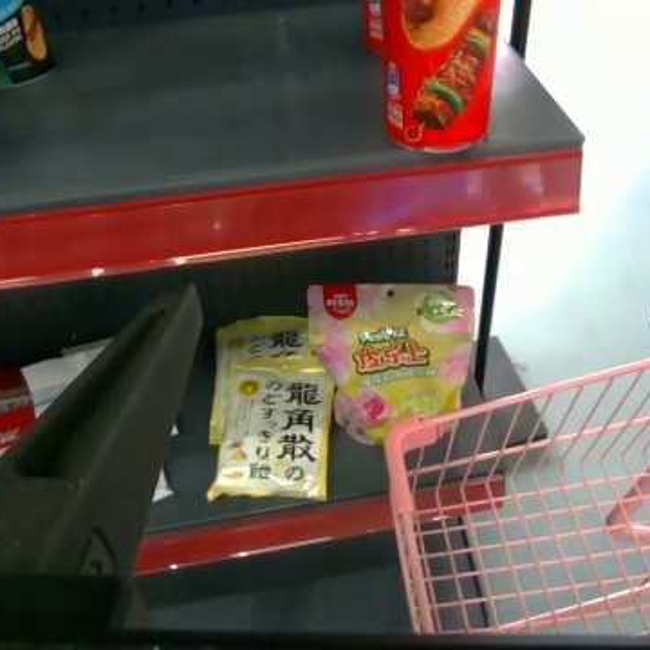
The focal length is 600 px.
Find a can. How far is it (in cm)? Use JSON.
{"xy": [439, 29], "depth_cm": 30.7}
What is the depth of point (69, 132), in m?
0.401
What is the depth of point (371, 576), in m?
0.982
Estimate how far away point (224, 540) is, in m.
0.657
